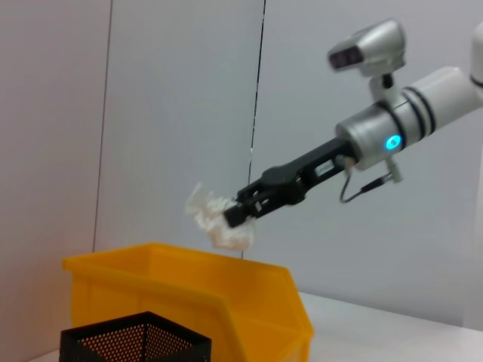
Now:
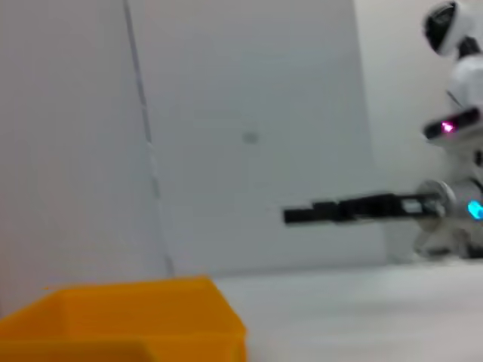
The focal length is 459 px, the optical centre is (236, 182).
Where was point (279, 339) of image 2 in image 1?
[328, 345]
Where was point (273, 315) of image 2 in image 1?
[324, 322]
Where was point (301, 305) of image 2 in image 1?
[354, 321]
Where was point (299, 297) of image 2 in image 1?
[354, 314]
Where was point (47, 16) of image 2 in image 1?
out of view
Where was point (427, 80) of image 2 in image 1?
out of view
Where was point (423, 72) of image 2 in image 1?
out of view
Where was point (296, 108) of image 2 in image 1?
hidden
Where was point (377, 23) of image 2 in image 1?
out of view
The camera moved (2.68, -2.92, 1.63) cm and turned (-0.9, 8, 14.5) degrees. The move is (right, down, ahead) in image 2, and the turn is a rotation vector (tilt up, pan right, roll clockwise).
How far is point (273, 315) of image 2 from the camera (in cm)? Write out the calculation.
Same point in image 1: (324, 322)
Lens distortion: small
Without the rotation = (324, 322) rotated by (0.9, -8, -14.5) degrees = (290, 293)
Shift in y = 293 - 315 = -22 px
Pixels from centre = 293 - 182 = 111 px
Depth = (focal length * move down - pixels from centre * move ahead) / shift = (459 * (-2.92) - 111 * 1.63) / (-22) = (-1340.28 - 180.93) / (-22) = -1521.21 / (-22) = 69.1 cm
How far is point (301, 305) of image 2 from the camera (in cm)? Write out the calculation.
Same point in image 1: (354, 321)
Lens distortion: small
Without the rotation = (354, 321) rotated by (0.9, -8, -14.5) degrees = (317, 284)
Shift in y = 284 - 305 = -21 px
Pixels from centre = 284 - 182 = 102 px
Depth = (focal length * move down - pixels from centre * move ahead) / shift = (459 * (-2.92) - 102 * 1.63) / (-21) = (-1340.28 - 166.26) / (-21) = -1506.54 / (-21) = 71.7 cm
